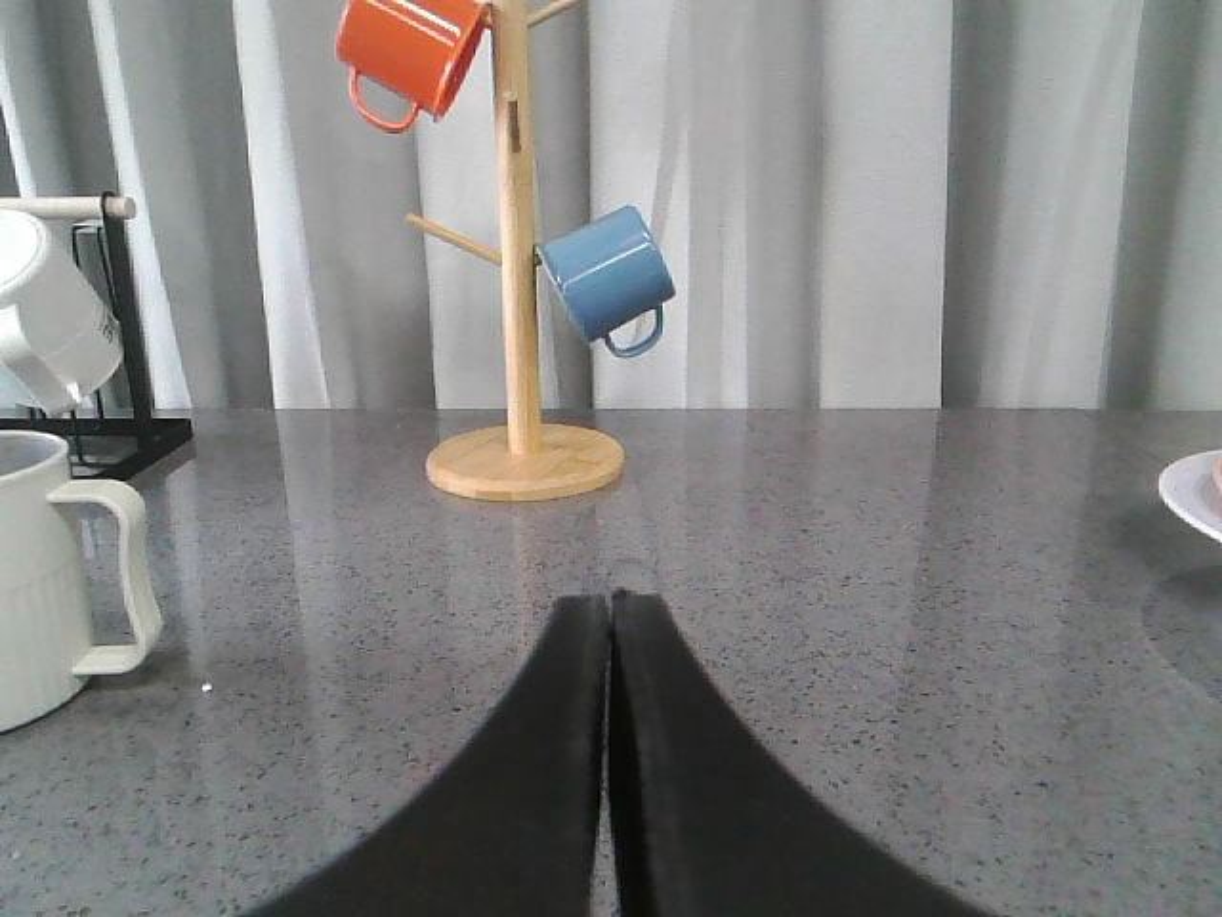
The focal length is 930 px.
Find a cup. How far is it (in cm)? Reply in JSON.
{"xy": [608, 272], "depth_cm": 55.8}
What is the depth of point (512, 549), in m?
0.496
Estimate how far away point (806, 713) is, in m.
0.349
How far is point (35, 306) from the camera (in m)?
0.540
